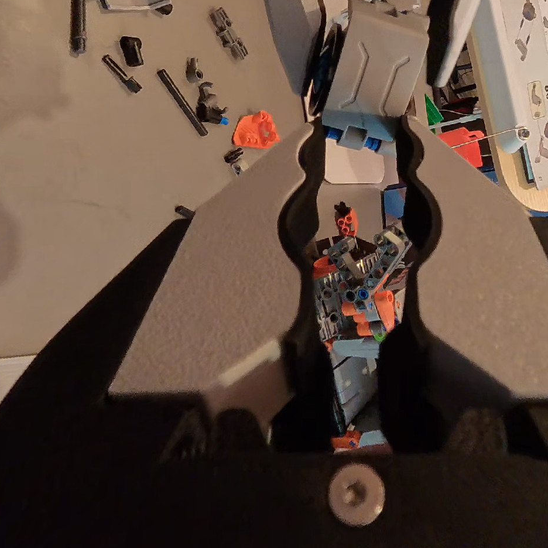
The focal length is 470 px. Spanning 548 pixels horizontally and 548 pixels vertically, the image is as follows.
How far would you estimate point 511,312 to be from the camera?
7.2 centimetres

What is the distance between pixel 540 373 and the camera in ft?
0.212

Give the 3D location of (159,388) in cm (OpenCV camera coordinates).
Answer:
(-1.4, 1.4, 7.2)

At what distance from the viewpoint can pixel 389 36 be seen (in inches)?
4.66

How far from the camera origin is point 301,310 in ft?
0.255

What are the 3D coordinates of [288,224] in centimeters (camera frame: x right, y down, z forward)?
(0.4, -1.1, 9.5)

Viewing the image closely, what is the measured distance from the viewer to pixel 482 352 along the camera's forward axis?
2.66 inches

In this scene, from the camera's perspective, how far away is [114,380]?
7.4 cm

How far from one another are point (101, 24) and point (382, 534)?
0.272 m

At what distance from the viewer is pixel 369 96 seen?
5.06 inches

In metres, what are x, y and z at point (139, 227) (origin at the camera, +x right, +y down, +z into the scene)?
(-0.067, -0.028, 0.264)

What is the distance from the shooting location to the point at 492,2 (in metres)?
0.317

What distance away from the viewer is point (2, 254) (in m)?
0.212
